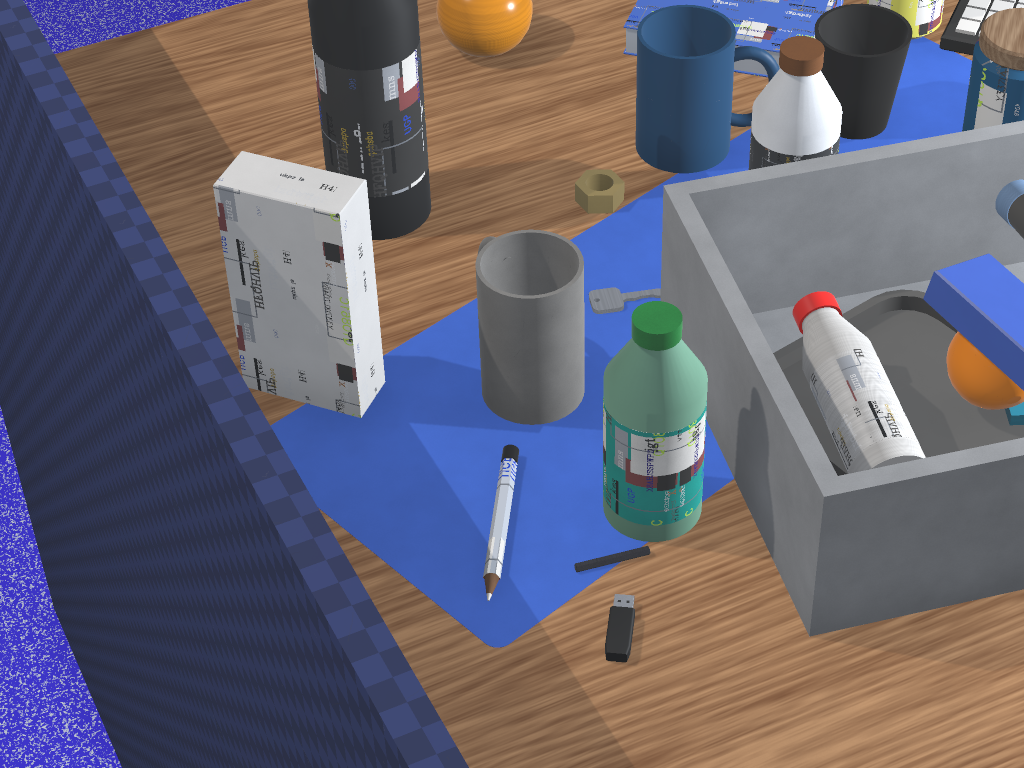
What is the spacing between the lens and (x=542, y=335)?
134.9 cm

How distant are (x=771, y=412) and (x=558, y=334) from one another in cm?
17.0

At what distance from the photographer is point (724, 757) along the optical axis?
1.196 metres

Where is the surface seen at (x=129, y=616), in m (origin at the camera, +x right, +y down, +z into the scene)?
(-0.276, 0.168, 1.512)

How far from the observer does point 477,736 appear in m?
1.212

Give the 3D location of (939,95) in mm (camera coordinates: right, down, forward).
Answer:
(340, -229, 1667)

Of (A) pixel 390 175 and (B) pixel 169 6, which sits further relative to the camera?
(B) pixel 169 6

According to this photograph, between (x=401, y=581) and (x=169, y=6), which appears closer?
(x=401, y=581)

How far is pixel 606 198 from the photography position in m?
1.559

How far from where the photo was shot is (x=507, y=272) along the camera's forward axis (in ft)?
4.575

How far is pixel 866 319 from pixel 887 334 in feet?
0.061

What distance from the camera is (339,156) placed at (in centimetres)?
151.0

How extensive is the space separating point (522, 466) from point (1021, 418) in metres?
0.329

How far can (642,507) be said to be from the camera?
4.268 feet

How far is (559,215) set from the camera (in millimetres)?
1568

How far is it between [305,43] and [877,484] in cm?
75.9

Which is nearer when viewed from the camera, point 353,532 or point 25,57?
point 25,57
